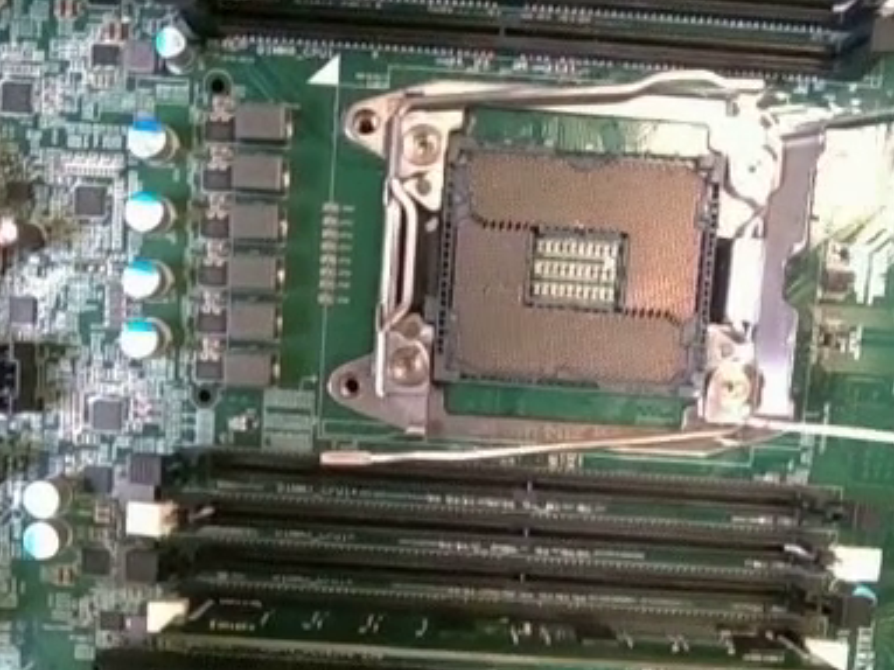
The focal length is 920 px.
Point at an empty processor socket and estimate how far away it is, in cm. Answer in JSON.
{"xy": [580, 267], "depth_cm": 19.7}
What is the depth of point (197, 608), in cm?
19.3
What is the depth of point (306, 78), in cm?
19.4
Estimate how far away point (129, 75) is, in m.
0.195
